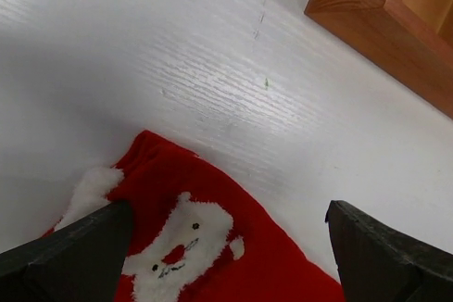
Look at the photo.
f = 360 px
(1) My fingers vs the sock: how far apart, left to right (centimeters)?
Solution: 0.7 cm left
